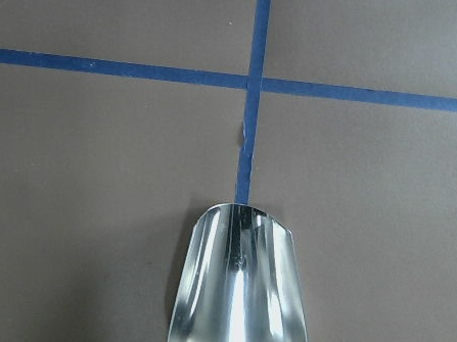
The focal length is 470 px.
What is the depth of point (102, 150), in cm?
34.1
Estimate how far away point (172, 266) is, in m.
0.348
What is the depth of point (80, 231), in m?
0.342
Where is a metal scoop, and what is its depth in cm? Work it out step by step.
Pixel: (237, 304)
Edges: (177, 294), (300, 294)
Size in the image = 300 - 177 = 123 px
True size: about 8.7 cm
Distance = focal length * true size / size in the image = 470 * 8.7 / 123 = 33.2 cm
